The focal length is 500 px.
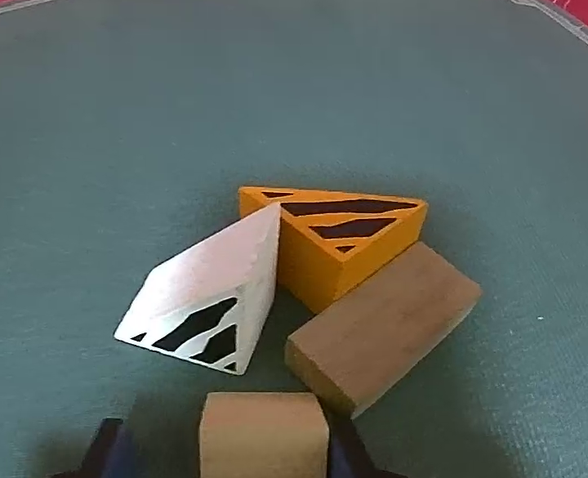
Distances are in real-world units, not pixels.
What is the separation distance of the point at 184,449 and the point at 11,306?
8.1cm

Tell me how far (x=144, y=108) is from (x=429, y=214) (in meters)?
0.15

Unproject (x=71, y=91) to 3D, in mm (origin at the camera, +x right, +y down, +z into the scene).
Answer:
(-123, -87, 258)

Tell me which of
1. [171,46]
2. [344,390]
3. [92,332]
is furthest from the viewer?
[171,46]

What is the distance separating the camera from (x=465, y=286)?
0.492 ft

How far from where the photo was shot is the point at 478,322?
15.7 centimetres

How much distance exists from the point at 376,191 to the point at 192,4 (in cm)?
25.6

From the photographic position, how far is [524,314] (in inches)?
6.33

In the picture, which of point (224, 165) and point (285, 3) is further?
point (285, 3)

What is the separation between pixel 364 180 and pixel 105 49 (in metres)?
0.20

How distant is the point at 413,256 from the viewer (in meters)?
0.16

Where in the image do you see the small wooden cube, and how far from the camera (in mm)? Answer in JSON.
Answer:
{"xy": [263, 461], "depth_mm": 106}

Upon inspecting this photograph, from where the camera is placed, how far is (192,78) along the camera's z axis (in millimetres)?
267

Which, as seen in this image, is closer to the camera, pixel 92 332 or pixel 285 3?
pixel 92 332

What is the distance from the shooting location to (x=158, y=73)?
273mm

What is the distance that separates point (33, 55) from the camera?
302 mm

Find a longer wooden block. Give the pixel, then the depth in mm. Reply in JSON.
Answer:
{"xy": [384, 330], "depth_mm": 136}

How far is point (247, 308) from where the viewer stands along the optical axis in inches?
4.75

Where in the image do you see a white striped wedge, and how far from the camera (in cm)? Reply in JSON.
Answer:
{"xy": [208, 306], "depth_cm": 11.9}

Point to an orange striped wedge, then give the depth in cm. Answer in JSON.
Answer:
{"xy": [343, 236], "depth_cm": 13.8}

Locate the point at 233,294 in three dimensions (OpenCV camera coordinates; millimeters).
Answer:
(-14, 13, 114)
